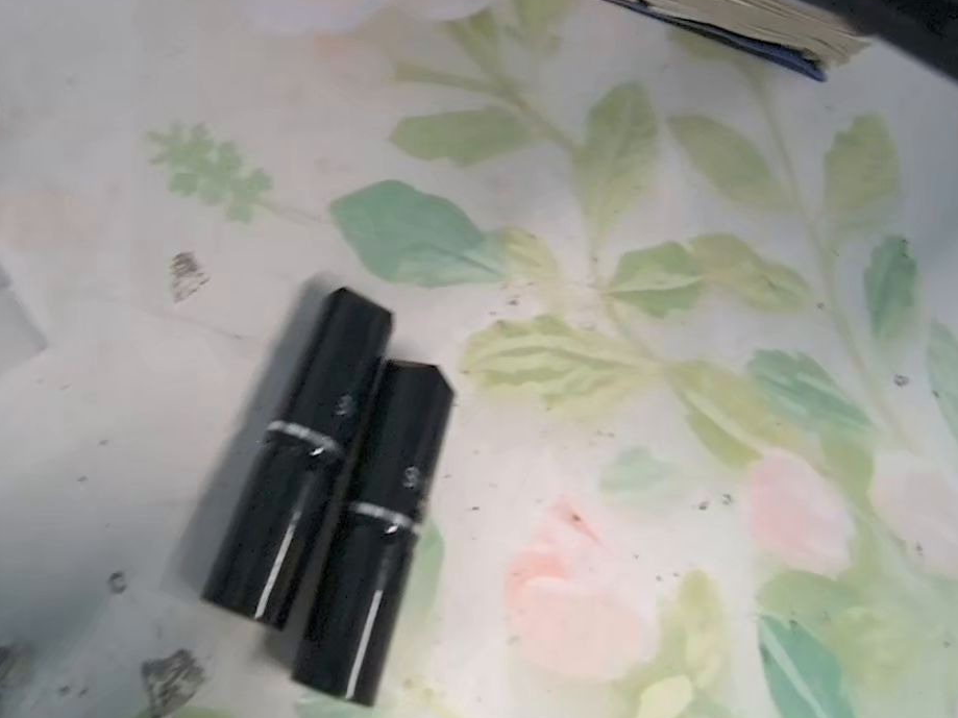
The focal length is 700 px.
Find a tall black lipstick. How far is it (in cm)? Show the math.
Position in the image: (309, 439)
Edges: (261, 440), (342, 470)
Size in pixels = √((342 − 261)² + (470 − 440)²) = 86 px
Actual size ≈ 2.0 cm
Distance = focal length × actual size ÷ size in pixels = 700 × 2.0 ÷ 86 = 16.3 cm
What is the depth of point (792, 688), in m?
0.197
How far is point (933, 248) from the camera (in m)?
0.258
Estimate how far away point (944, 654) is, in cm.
21.2
